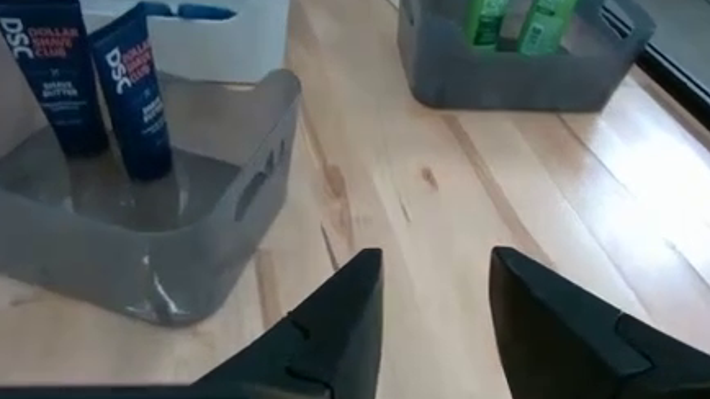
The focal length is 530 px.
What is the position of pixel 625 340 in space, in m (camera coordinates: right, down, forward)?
(0.035, 0.018, 0.067)

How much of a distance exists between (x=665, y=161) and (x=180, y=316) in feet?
1.228

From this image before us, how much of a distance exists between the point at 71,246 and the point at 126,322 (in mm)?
58

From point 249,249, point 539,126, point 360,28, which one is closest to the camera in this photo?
point 249,249

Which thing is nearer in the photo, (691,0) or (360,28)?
(360,28)

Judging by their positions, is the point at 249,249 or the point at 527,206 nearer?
the point at 249,249

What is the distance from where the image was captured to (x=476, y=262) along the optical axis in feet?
1.062

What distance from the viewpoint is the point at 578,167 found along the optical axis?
396mm

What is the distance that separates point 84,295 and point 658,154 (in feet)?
1.369

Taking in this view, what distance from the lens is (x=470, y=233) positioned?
34.0cm

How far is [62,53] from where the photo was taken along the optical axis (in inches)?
12.31

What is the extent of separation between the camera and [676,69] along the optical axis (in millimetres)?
487

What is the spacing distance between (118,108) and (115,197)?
61 mm

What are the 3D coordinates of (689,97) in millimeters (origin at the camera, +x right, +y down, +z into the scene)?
(311, -95, 467)

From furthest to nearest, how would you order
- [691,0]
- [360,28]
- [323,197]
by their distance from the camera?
[691,0]
[360,28]
[323,197]

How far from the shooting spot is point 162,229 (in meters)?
0.320

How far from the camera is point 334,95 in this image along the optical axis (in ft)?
1.432

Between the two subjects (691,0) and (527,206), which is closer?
(527,206)

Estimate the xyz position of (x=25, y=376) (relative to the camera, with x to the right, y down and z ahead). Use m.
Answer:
(-0.150, 0.081, 0.256)

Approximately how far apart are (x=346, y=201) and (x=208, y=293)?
0.116 metres

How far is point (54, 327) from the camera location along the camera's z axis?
10.79 inches

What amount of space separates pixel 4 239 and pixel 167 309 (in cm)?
8.0

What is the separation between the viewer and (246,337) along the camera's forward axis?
0.912 ft
